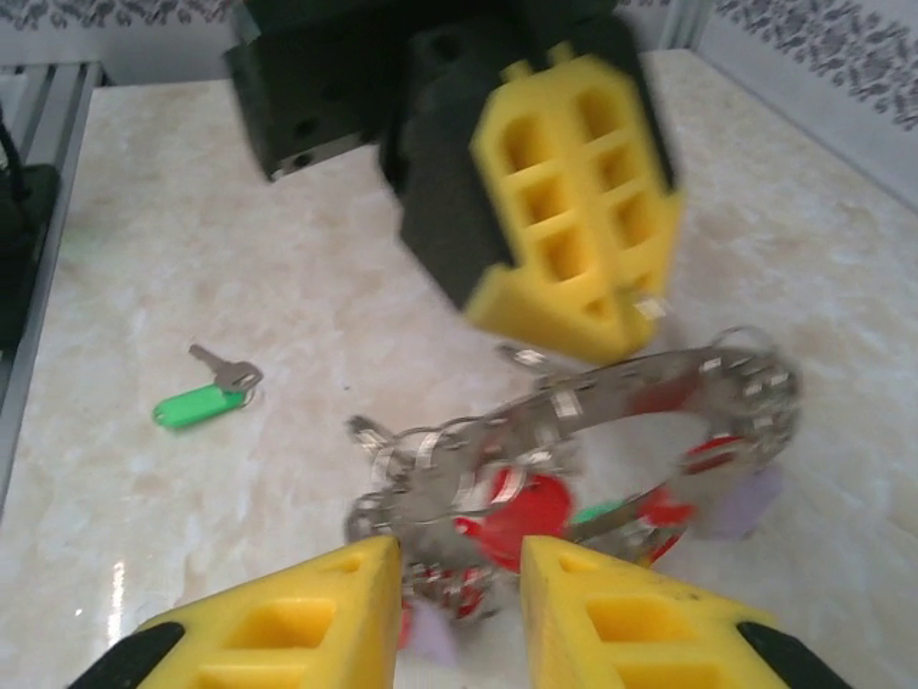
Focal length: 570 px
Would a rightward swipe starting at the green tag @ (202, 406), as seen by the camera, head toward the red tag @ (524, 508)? yes
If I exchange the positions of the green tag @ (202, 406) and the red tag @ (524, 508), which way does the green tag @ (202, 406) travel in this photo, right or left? right
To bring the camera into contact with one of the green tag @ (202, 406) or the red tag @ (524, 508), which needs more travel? the green tag
